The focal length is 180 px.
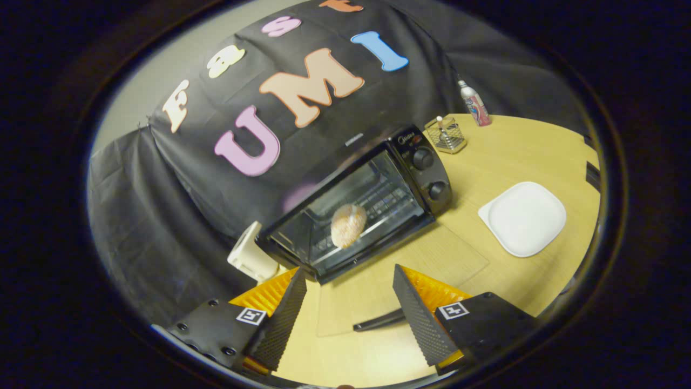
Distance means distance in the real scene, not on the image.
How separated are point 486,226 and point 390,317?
8.71 inches

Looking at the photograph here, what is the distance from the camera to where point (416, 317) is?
0.242 ft

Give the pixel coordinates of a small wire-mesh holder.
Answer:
[446, 135]

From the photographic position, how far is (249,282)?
76.1 cm

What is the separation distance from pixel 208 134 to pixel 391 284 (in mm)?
992

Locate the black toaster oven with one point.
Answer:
(378, 200)

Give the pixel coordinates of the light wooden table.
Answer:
[540, 151]

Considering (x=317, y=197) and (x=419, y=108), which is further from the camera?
(x=419, y=108)

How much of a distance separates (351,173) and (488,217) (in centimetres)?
24.7

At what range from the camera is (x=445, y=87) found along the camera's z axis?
0.59 metres

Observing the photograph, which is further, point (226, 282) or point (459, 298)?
point (226, 282)

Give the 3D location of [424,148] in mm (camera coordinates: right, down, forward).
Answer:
(109, -88, 233)

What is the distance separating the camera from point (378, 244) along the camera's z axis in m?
0.31

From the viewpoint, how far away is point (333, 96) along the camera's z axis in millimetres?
597

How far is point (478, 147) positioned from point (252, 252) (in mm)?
771

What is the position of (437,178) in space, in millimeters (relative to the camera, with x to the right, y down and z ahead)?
(143, -42, 262)

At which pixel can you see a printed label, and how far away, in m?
(474,104), 0.386 m

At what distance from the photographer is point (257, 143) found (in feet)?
2.17

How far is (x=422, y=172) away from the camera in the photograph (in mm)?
253

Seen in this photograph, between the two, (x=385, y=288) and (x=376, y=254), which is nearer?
(x=385, y=288)

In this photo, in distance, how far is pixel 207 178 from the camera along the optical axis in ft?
2.29
